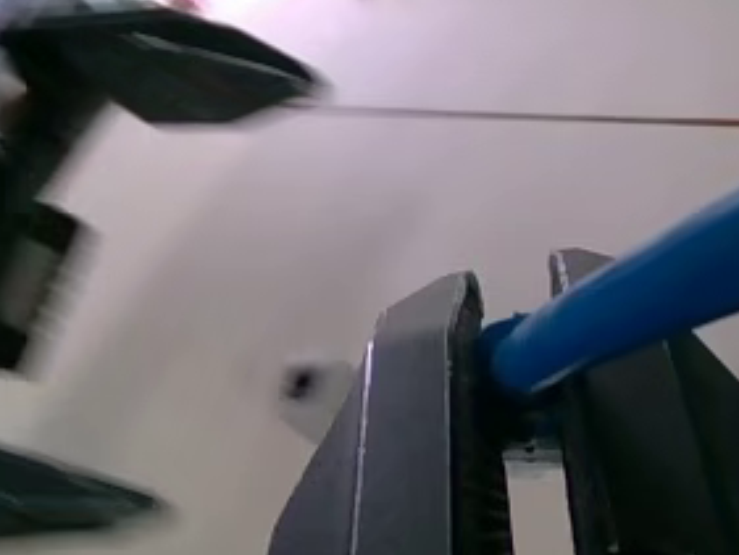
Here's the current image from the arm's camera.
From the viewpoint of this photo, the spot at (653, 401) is 7.0 cm away.
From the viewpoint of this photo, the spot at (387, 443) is 7.3 cm away.
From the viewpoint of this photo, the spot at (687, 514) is 6.3 cm away.
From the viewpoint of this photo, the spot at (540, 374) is 7.4 cm away.
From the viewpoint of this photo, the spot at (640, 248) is 6.4 cm away.
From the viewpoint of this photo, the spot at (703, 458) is 6.6 cm away.
